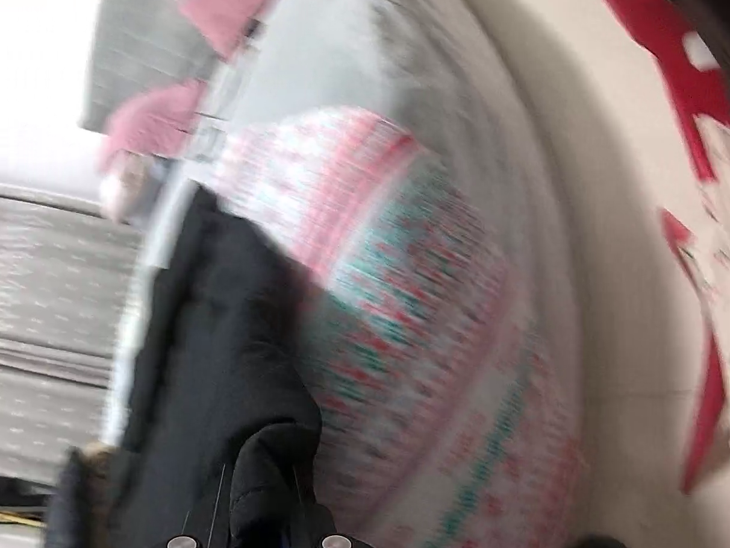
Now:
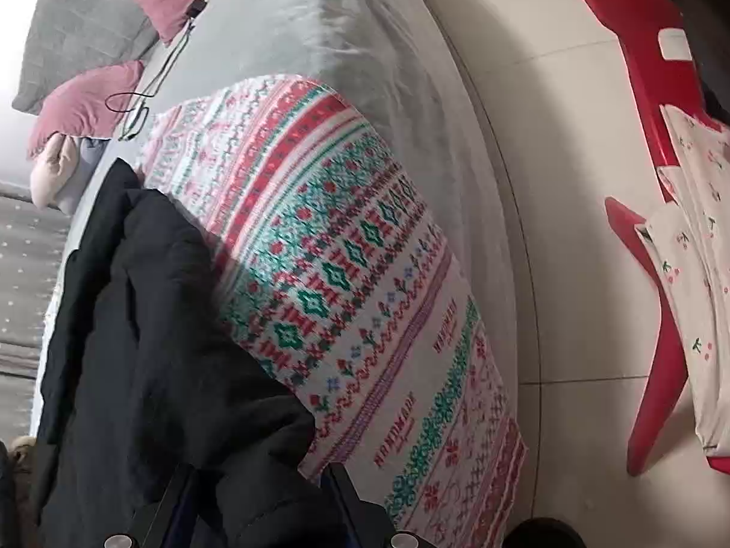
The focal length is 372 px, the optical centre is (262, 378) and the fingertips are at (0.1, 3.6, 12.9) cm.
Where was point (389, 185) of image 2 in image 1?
[457, 219]
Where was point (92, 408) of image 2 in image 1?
[180, 419]
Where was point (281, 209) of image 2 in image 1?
[360, 242]
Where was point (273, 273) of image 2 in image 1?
[355, 302]
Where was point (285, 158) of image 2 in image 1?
[360, 192]
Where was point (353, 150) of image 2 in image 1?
[423, 185]
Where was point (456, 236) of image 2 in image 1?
[519, 260]
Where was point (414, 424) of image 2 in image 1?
[480, 439]
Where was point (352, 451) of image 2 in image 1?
[426, 464]
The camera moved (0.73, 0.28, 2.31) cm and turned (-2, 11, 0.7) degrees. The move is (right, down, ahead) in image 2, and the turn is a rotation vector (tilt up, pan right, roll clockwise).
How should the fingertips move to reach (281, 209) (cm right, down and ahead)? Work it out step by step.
Match in image 1: (360, 242)
Lens distortion: too large to triangulate
Depth by eye ≈ 17.2 cm
Right of the camera ≈ 1.0 cm
Down from the camera ≈ -8.4 cm
Offset = (right, down, depth) − fingertips = (1.0, -8.4, 17.2) − (0.1, 3.6, 12.9) = (0.9, -12.0, 4.3) cm
Would closing now pinch that exact spot? no
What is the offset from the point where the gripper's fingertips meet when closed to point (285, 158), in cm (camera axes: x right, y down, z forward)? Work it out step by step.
Match in image 1: (360, 192)
Lens distortion: too large to triangulate
Depth by eye ≈ 17.6 cm
Right of the camera ≈ 1.3 cm
Down from the camera ≈ -11.9 cm
Offset = (right, down, depth) − fingertips = (1.3, -11.9, 17.6) − (0.1, 3.6, 12.9) = (1.2, -15.5, 4.7) cm
Would closing now pinch that exact spot? no
